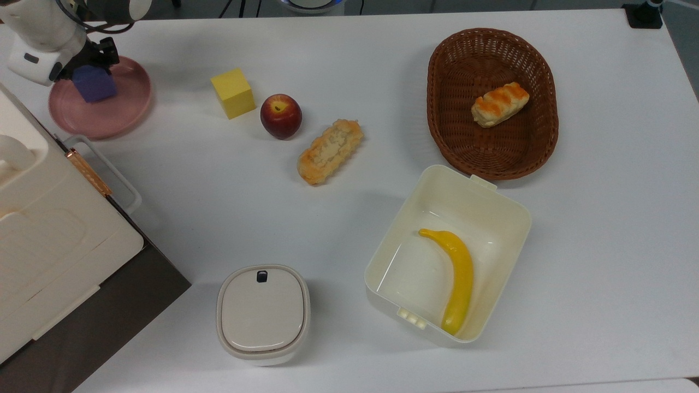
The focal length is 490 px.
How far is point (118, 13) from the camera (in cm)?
69.5
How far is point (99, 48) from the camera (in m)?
0.86
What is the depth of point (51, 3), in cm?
65.8
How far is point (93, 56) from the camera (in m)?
0.87
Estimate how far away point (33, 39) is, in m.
0.71
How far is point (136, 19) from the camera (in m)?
0.72
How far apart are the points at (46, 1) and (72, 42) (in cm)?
10.8
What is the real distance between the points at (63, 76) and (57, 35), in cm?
21.3
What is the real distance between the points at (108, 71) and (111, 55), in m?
0.07
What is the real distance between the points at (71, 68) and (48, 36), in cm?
12.6
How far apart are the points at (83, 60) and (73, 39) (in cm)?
7.9
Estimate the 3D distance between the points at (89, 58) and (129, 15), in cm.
18.4
